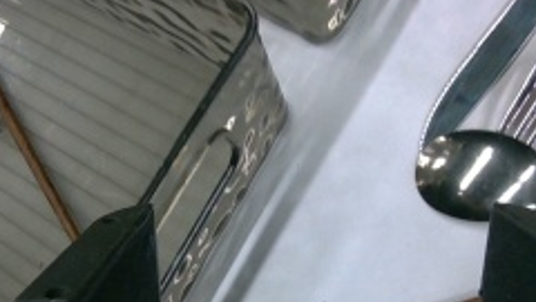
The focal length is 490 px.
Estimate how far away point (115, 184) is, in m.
0.23
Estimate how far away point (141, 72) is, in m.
0.23
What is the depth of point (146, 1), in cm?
18.9
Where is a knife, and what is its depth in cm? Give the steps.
Location: (499, 48)
Opposite edges: (494, 22), (523, 46)
Span in pixels = √((523 - 494)² + (46 - 22)²) = 38 px
Real span ≈ 1.6 cm
Depth = focal length × real span / span in pixels = 490 × 1.6 / 38 = 20.6 cm
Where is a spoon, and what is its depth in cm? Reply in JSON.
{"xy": [479, 171], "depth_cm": 19.8}
